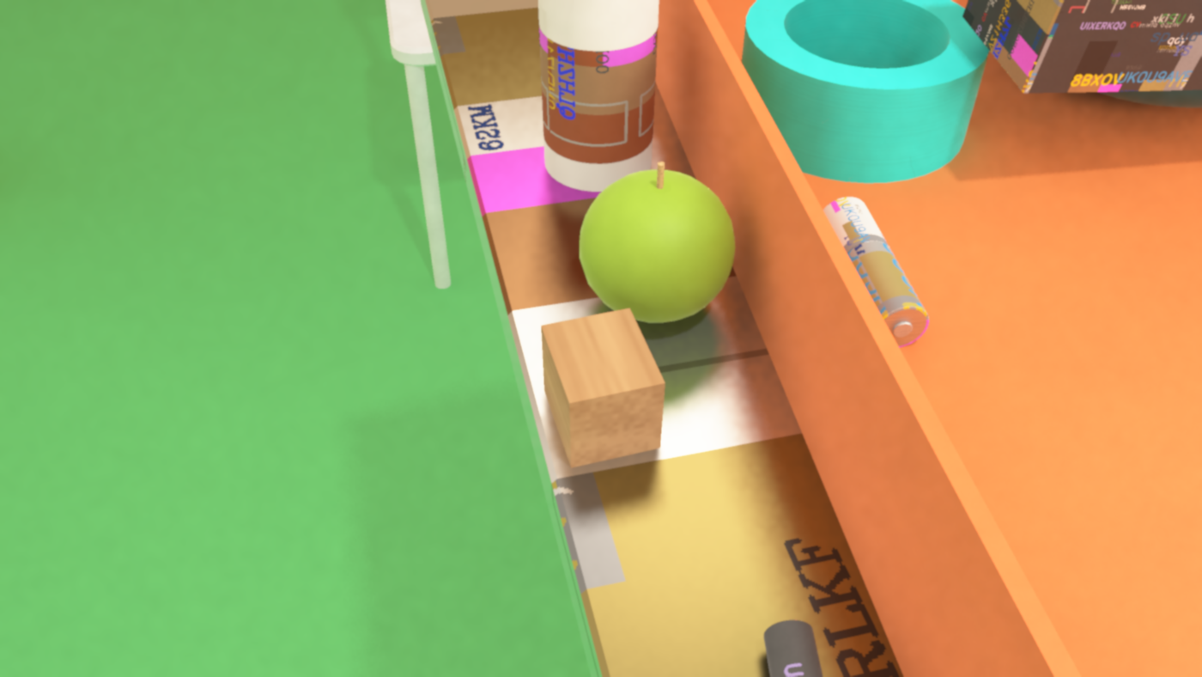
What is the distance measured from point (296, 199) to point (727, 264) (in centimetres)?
176.3

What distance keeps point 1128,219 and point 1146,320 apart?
6.9cm

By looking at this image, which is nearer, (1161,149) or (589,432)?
(589,432)

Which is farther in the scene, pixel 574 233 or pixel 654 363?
pixel 574 233

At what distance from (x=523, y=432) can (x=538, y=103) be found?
3.531ft

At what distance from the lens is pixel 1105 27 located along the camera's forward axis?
1.313 ft

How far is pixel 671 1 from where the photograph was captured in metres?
0.483

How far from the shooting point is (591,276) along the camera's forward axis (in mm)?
383

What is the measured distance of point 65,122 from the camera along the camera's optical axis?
220.7cm

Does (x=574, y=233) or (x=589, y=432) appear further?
(x=574, y=233)

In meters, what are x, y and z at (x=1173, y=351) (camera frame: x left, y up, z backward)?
(-0.217, -0.005, -0.388)

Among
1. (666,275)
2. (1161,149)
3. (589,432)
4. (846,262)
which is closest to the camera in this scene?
(846,262)

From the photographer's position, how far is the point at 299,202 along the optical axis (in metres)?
1.997

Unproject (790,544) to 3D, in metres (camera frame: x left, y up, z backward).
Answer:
(-0.060, -0.066, -0.326)

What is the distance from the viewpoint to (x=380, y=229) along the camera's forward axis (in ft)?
6.345

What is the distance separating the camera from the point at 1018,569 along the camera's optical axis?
0.231m

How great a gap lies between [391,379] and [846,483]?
4.549 feet

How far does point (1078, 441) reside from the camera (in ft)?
1.164

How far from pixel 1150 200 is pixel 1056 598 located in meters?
0.233

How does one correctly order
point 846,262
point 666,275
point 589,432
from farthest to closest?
point 666,275 > point 589,432 > point 846,262

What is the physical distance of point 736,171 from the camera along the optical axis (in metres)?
0.407

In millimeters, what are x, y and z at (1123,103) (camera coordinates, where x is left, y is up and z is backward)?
(-266, 119, -520)

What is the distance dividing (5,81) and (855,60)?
2.385 meters
